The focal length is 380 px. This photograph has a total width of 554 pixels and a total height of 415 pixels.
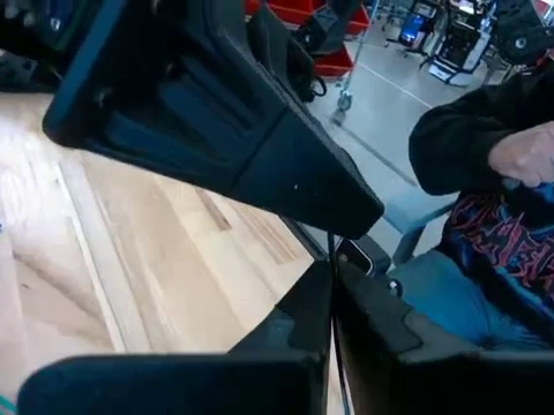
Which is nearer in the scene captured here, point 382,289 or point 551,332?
point 382,289

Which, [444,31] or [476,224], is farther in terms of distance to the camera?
[444,31]

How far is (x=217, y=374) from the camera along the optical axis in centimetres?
3.5

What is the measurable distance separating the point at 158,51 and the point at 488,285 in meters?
0.64

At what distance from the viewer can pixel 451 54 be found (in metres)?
3.62

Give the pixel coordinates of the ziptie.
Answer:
(330, 247)

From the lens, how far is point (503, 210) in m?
0.51

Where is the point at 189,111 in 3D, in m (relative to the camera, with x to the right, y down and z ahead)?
(-0.022, -0.024, 0.095)

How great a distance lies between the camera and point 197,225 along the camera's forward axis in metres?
0.41

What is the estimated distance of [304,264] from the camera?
1.310 feet

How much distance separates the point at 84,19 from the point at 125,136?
2.7cm

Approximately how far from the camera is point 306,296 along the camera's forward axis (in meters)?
0.08

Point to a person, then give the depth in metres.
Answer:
(549, 232), 0.466 metres

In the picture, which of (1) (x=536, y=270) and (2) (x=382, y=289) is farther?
(1) (x=536, y=270)

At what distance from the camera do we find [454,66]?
363.6 centimetres

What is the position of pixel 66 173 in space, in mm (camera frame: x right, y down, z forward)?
(-228, -37, 418)

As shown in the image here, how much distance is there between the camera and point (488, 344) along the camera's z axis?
2.039 feet

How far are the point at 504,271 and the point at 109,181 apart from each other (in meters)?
0.55

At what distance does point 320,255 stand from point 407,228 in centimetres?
49.6
